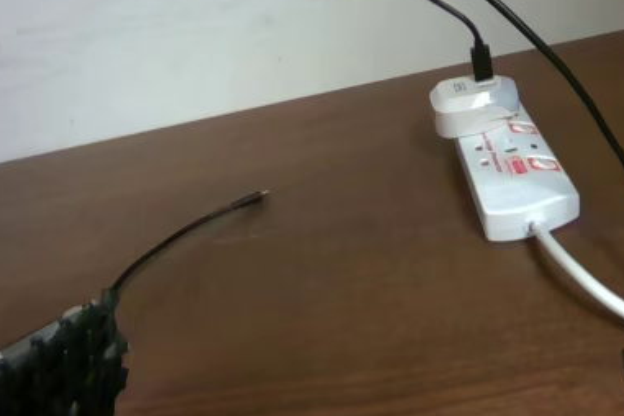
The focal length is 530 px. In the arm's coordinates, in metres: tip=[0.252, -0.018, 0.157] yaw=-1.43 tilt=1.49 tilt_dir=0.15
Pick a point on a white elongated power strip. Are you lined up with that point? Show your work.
White elongated power strip: pixel (523, 189)
Where the gripper would land, going straight down: below the picture
Error right in the picture ≈ 0.067 m
Error up in the picture ≈ 0.227 m
Picture right, in the arm's axes = (cos(yaw), sin(yaw)) = (cos(-1.43), sin(-1.43)) = (0.140, -0.990)
Picture up, in the arm's axes = (-sin(yaw), cos(yaw)) = (0.990, 0.140)
Move = error right × picture right + error up × picture up = 0.067 × (0.140, -0.990) + 0.227 × (0.990, 0.140) = (0.234, -0.035) m
Target = tip + move = (0.252, -0.018) + (0.234, -0.035) = (0.486, -0.053) m
Distance to move = √(0.234² + (-0.035)²) = 0.237 m
Lined up (within 0.02 m)? 0.237 ≥ 0.02, so no
